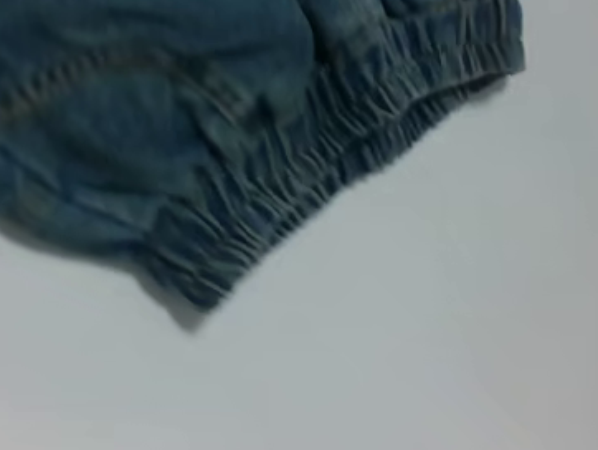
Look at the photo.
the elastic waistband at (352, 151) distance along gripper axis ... 0.316m.
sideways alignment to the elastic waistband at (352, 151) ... Right by 0.066m.
